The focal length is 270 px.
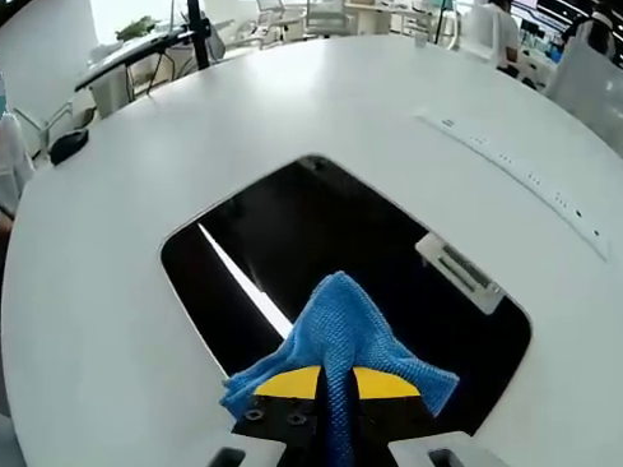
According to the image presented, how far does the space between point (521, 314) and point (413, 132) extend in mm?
224

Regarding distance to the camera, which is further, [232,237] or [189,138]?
[189,138]

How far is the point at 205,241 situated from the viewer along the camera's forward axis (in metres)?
0.183

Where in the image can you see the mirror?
(307, 223)

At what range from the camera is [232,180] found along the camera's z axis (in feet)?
0.757

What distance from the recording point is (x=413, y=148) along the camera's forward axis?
0.256 m

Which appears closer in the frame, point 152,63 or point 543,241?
point 543,241

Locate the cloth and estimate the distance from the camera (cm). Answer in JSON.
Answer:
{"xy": [339, 338], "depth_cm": 11.3}

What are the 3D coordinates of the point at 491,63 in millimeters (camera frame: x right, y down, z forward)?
(1263, -1252, 1317)

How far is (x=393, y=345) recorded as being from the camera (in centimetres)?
11.2

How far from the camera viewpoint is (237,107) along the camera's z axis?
33.0 centimetres

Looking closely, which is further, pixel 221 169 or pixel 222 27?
pixel 222 27

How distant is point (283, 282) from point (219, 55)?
6.277 ft

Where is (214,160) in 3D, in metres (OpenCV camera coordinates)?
(-0.098, -0.075, 0.252)

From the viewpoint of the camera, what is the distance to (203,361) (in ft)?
0.444

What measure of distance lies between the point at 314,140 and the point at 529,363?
0.890ft

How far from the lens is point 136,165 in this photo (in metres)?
0.265

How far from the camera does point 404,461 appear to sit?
4.7cm

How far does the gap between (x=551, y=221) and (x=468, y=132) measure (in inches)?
6.10
